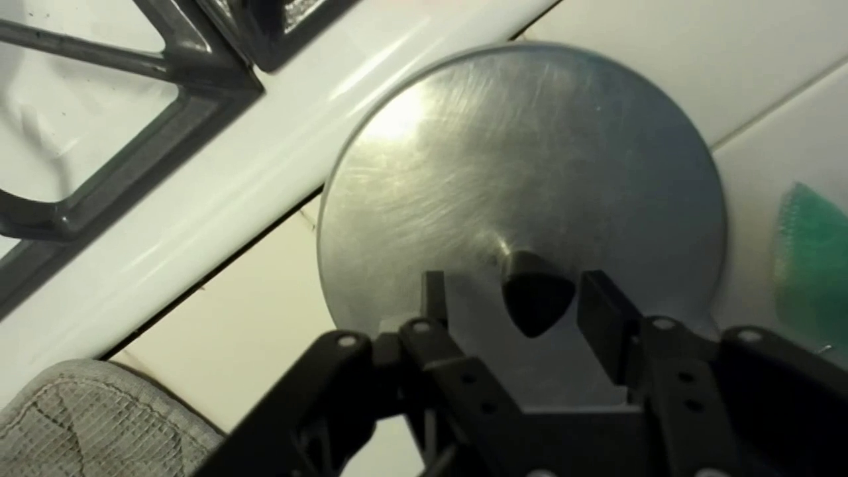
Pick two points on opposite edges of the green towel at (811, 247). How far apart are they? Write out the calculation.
True size ≈ 5.1 cm
Endpoints: (811, 189), (811, 338)
Size in pixels = 338 − 189 = 149 px
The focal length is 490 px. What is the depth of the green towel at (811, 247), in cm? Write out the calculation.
Depth = focal length × true size ÷ size in pixels = 490 × 5.1 ÷ 149 = 16.8 cm
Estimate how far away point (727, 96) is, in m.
0.186
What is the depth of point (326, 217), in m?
0.186
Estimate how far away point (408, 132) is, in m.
0.176
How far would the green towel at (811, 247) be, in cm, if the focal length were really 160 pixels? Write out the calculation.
Depth = focal length × true size ÷ size in pixels = 160 × 5.1 ÷ 149 = 5.5 cm
